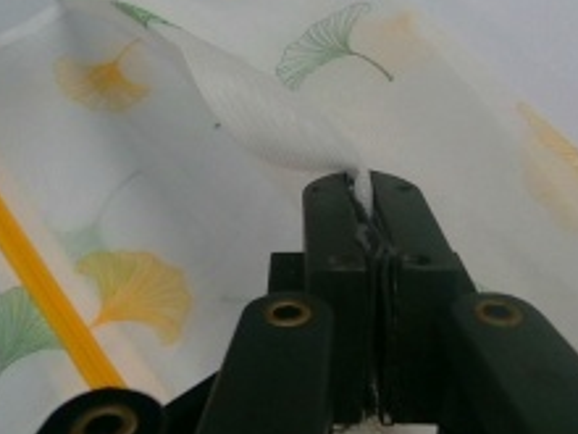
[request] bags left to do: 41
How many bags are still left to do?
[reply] 41 bags
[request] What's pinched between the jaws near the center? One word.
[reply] Fabric
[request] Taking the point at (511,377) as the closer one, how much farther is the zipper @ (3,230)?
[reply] 18.6cm
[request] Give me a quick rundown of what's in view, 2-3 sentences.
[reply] A black gripper at the bottom is pinching a twisted bit of thin white material. The material has yellow and green ginkgo leaf prints on it. A yellow-orange ribbed strip runs diagonally along the left side.
